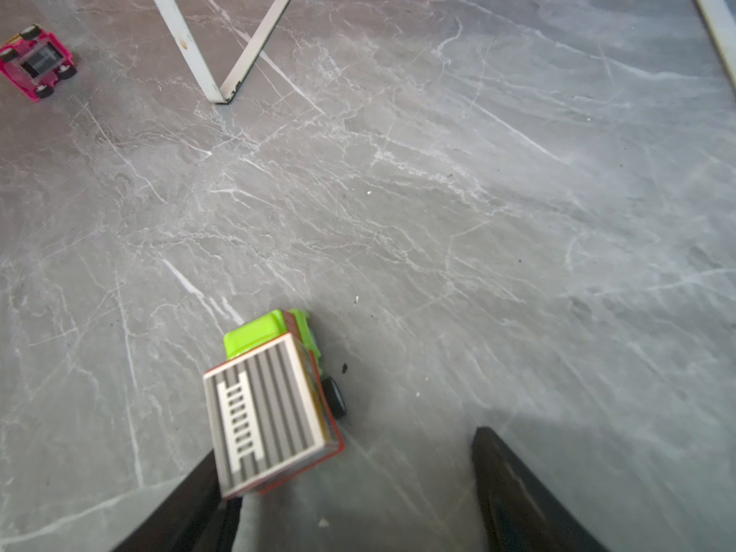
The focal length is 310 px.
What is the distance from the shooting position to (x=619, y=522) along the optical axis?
91mm

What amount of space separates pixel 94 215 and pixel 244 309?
11.2cm

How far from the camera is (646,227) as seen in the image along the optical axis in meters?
0.13

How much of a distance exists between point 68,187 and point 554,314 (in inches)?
10.26

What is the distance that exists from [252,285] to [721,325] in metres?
0.17

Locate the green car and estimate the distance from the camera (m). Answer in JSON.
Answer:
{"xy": [269, 406], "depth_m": 0.078}

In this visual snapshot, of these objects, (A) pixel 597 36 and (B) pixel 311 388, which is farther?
(A) pixel 597 36

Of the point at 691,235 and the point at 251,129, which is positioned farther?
the point at 251,129

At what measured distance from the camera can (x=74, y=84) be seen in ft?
0.74

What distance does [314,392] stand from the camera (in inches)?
3.26

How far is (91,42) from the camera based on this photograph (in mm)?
254

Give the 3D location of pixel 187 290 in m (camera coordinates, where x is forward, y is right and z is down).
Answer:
(0.138, -0.082, 0.006)

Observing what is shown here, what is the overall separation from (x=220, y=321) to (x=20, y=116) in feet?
0.81

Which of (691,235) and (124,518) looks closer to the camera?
(124,518)

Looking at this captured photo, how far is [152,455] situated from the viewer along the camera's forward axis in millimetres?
110

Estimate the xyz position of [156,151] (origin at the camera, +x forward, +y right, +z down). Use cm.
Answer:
(18.2, -12.9, -7.1)

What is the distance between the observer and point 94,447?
11.3 centimetres

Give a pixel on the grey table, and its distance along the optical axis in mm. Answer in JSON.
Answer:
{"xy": [502, 239], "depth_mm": 132}

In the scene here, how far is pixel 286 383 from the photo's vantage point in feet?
0.26
